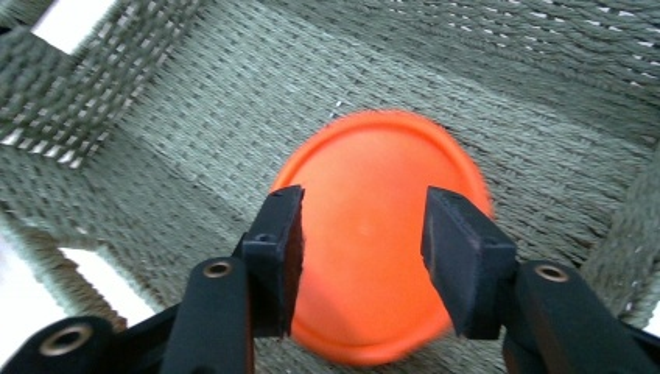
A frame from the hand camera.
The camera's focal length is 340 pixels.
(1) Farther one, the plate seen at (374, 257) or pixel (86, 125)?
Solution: pixel (86, 125)
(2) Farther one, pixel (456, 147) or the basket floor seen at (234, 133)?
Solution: basket floor seen at (234, 133)
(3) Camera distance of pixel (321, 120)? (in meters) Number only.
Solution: 0.261
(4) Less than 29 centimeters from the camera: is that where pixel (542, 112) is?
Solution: Yes
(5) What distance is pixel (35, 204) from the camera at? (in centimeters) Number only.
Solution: 19.7
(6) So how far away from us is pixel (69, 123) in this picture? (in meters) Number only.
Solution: 0.285
